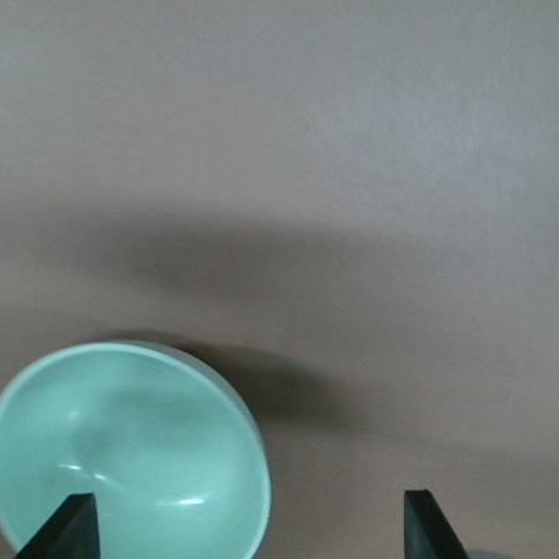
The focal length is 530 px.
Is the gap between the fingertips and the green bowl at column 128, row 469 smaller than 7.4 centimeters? no
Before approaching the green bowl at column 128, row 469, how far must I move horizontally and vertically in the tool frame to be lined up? left 7.6 centimeters; down 4.3 centimeters
